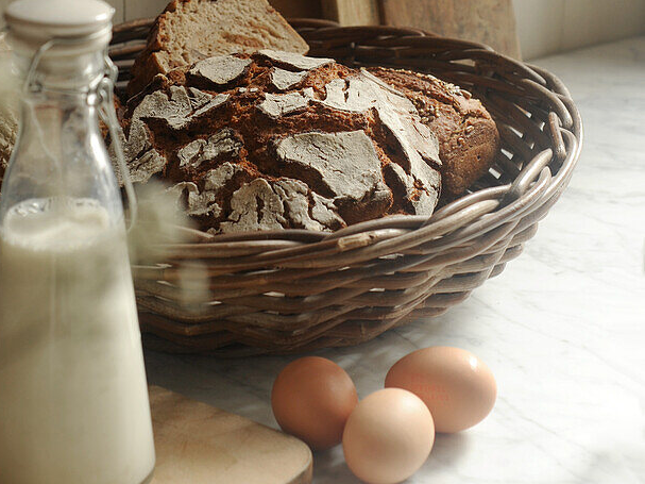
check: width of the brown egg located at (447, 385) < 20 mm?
No
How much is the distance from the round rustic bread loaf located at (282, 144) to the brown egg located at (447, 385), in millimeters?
168 mm
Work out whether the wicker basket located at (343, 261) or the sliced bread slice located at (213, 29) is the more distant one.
The sliced bread slice
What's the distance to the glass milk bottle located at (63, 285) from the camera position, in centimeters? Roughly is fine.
82 cm
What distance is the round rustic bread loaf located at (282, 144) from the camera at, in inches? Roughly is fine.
39 in
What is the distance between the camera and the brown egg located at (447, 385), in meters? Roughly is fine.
0.92 m
